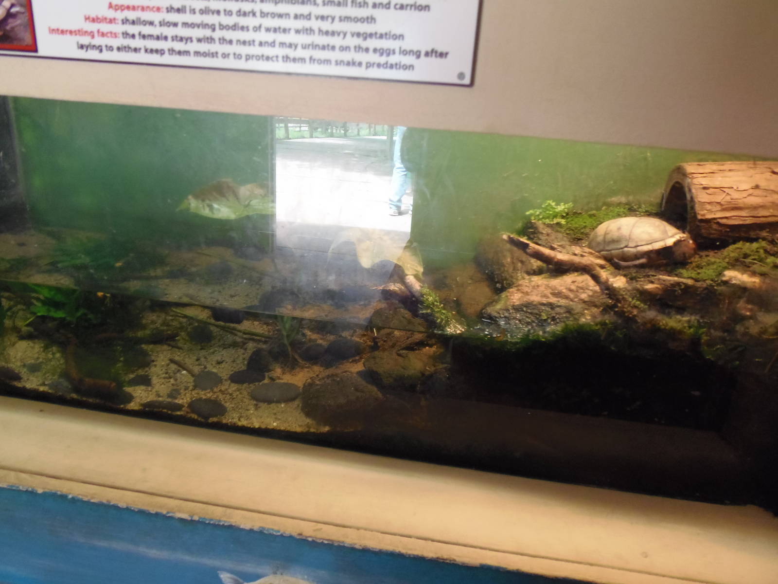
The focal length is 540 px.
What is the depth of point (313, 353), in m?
0.739
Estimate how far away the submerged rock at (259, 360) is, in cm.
74.8
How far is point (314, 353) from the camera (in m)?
0.739
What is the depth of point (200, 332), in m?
0.805
